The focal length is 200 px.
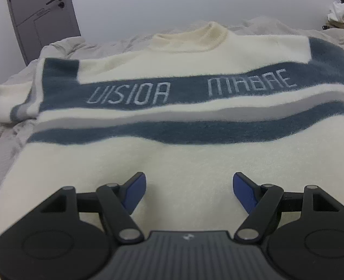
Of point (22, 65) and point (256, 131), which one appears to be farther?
point (22, 65)

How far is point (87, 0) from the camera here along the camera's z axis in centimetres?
100.7

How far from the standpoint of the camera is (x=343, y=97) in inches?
6.87

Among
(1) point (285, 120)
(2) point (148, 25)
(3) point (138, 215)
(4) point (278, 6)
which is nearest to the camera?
(3) point (138, 215)

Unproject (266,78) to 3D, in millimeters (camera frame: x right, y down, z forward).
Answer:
(141, -91, 271)

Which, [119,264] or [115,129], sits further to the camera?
[115,129]

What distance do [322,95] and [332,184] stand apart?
12.5 centimetres

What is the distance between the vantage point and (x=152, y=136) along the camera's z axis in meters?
0.208

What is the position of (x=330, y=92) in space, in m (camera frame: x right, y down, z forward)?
(0.192, -0.056, 0.186)

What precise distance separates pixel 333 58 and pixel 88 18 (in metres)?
1.374

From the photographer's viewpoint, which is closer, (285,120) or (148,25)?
(285,120)

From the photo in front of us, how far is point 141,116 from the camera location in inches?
9.90

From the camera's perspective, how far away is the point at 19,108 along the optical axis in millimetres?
322

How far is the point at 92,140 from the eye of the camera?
0.216 metres

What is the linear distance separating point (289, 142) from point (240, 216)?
0.280 feet

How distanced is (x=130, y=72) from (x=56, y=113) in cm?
16.5

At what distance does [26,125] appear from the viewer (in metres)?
0.299

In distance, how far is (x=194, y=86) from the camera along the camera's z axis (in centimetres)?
29.5

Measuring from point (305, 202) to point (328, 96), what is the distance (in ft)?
0.616

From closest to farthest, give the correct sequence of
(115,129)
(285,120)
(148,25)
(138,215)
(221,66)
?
(138,215) → (285,120) → (115,129) → (221,66) → (148,25)

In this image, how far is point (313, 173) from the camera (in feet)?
0.434

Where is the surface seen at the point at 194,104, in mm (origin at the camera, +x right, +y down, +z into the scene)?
(28, -46, 256)

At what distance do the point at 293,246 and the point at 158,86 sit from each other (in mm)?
300
